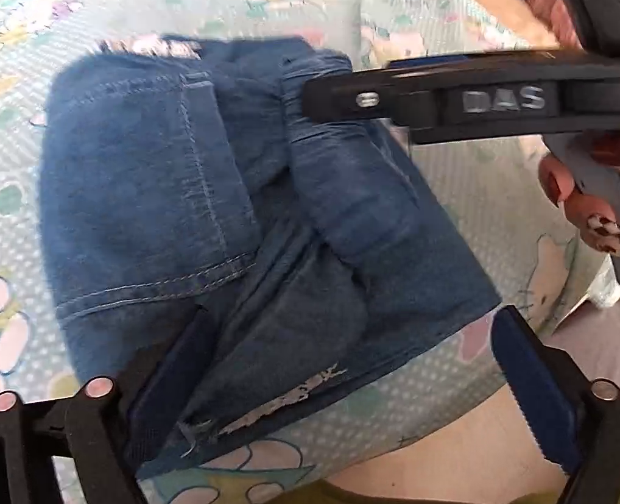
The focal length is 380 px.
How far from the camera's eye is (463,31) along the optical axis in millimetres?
364

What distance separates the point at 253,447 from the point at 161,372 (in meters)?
0.074

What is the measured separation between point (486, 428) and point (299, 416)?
64.8 centimetres

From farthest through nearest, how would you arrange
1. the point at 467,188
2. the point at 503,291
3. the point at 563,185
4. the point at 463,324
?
the point at 467,188
the point at 503,291
the point at 463,324
the point at 563,185

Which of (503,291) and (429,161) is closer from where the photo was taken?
(503,291)

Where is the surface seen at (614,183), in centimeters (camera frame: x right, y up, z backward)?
(11.7, 2.4, -10.9)

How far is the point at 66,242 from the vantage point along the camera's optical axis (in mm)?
120

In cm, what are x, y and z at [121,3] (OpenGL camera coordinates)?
(-18.9, 22.8, -26.7)

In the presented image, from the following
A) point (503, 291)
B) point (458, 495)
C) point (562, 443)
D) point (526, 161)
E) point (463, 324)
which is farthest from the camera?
point (458, 495)

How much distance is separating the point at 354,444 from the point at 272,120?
0.500ft

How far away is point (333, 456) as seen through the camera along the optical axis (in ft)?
0.508

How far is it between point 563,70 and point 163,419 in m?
0.135

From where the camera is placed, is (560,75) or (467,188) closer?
(560,75)

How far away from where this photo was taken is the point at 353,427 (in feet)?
0.519

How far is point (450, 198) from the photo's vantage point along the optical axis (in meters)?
0.221

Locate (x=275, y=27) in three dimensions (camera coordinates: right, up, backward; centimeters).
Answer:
(-3.6, 20.2, -29.6)

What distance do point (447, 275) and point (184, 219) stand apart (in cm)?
11.7

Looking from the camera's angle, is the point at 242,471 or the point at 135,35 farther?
the point at 135,35

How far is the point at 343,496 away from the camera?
14.43 inches

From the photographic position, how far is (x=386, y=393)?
0.165 m

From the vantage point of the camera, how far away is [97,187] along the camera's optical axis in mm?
126

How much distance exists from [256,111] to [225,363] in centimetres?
10.6

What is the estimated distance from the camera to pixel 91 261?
119 millimetres
